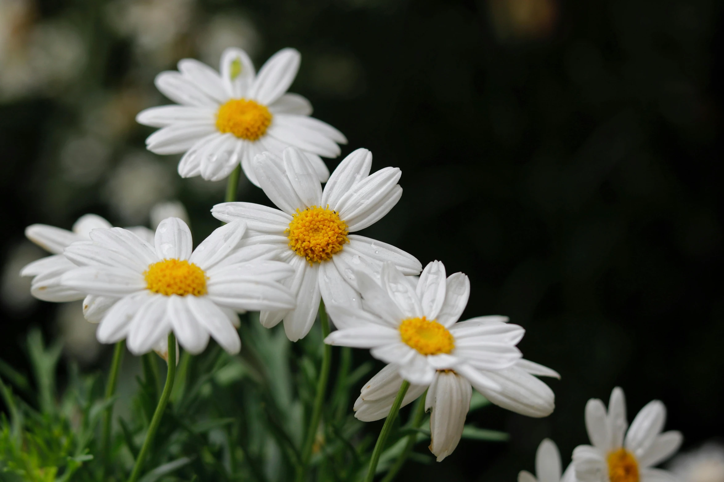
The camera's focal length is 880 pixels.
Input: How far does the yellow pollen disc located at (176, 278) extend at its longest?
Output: 1.3 cm
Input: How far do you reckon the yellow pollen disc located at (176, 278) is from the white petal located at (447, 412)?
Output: 6.2 cm
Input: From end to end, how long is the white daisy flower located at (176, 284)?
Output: 4.6 cm
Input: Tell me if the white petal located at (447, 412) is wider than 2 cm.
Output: no
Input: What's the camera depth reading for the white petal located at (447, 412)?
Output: 18.2 cm
